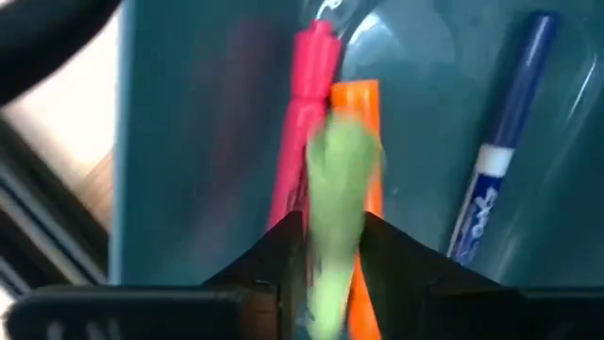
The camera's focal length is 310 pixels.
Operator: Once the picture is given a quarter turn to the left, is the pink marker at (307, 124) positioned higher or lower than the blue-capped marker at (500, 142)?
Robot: Lower
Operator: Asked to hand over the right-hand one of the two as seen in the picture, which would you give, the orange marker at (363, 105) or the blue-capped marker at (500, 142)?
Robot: The blue-capped marker
